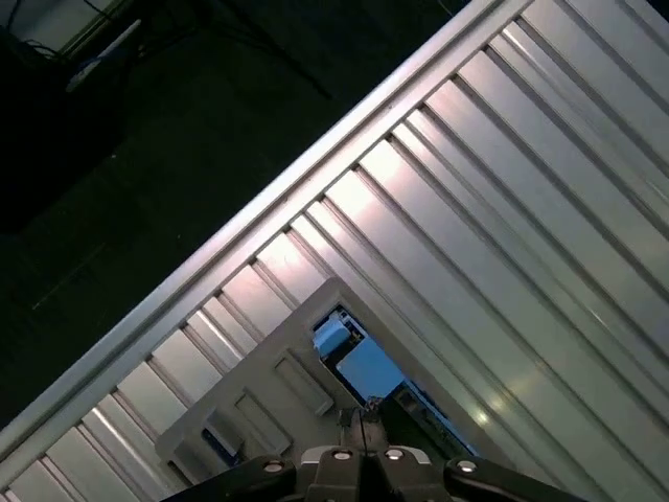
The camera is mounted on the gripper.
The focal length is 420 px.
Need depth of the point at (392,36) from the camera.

around 47.7in

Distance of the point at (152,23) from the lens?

around 44.6in

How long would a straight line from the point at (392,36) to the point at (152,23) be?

around 26.7in

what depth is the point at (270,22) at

around 47.5in

